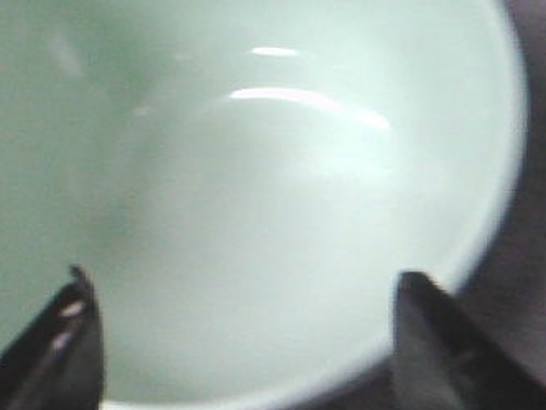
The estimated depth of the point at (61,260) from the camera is 30.9 centimetres.
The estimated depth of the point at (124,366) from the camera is 27.0 centimetres.
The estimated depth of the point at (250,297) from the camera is 30.5 centimetres.
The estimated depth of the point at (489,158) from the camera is 22.3 centimetres.
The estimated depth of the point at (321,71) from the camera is 33.2 centimetres.
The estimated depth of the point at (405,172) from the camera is 29.4 centimetres.
